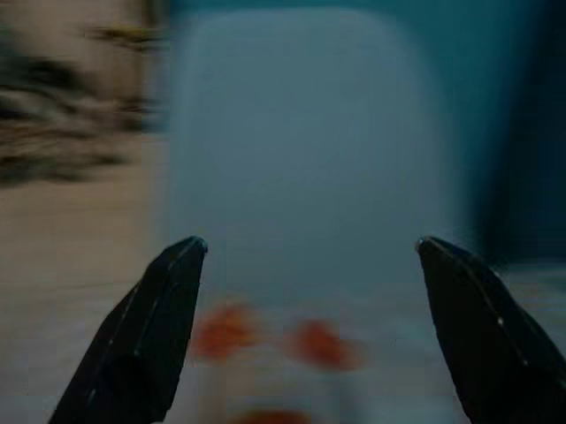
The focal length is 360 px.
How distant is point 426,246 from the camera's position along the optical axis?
106 mm

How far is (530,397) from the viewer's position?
0.066 meters

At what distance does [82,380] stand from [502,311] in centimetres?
8.2

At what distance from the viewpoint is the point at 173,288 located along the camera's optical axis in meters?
0.083

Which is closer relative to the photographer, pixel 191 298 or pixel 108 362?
pixel 108 362

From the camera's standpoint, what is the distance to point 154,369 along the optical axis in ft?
0.239

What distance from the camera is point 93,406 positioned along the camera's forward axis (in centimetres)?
6.2

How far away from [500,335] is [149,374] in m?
0.070

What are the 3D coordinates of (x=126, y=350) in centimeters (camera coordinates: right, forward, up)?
(-3.0, 6.7, -2.6)

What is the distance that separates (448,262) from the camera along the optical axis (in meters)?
0.092

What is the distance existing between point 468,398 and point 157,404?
6.8 centimetres

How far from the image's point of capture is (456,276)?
0.088m

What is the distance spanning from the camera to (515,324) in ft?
0.233

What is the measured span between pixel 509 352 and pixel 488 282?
1.6cm

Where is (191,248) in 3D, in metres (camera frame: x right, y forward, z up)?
(-0.026, 0.098, -0.010)

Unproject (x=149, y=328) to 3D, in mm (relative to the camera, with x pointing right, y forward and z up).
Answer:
(-27, 71, -23)

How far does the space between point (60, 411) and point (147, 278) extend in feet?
0.093

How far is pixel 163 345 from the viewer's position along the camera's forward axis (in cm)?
7.7

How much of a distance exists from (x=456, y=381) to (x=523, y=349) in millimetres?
25
